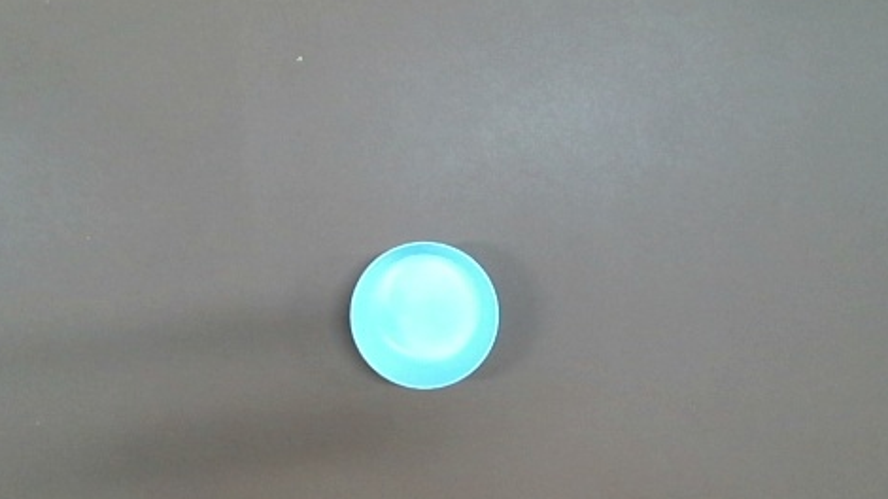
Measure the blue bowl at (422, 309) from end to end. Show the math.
Real span ≈ 12.2 cm
Opposite edges: (350, 315), (497, 315)
Apparent span = 497 - 350 = 147 px
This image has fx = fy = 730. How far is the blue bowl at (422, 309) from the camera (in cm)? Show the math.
Distance from the camera = focal length × real span / apparent span = 730 × 12.2 / 147 = 60.6 cm
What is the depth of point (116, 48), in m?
0.60
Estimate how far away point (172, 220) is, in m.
0.62
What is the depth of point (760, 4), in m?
0.58
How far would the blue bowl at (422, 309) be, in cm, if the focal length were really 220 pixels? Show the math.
Distance from the camera = focal length × real span / apparent span = 220 × 12.2 / 147 = 18.3 cm
